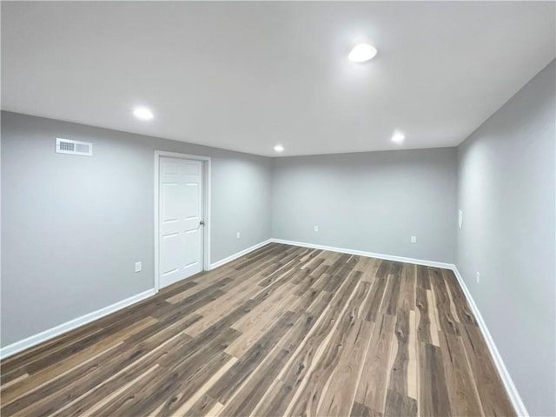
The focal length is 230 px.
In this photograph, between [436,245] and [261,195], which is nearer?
[436,245]

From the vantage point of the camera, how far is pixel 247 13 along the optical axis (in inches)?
38.2

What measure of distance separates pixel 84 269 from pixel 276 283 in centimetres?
254

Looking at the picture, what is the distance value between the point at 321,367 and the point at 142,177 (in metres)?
3.17

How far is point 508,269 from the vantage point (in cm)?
193

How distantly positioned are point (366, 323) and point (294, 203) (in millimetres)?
3673

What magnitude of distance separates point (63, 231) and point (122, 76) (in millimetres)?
1999

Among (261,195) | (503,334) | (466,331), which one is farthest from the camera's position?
(261,195)

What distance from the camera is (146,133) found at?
3.20m

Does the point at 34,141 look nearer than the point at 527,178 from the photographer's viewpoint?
No

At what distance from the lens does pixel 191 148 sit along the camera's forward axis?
3.97m

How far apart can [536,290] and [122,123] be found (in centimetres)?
391

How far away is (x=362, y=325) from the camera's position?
2715 mm

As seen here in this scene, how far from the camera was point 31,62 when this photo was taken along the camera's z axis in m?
1.33

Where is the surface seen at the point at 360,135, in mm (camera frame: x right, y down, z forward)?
(1197, -1059, 3389)

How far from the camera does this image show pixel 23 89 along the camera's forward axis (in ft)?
5.60

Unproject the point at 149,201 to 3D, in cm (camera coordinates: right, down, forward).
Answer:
(-185, -11, 339)

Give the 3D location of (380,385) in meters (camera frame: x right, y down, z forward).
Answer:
(0.82, 1.42, 1.89)

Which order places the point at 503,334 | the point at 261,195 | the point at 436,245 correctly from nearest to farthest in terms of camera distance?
1. the point at 503,334
2. the point at 436,245
3. the point at 261,195

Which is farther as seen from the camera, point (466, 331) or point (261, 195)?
point (261, 195)

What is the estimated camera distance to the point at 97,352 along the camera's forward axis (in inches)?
89.7

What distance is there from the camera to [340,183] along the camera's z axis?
17.8ft

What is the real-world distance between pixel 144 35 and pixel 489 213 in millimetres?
3200
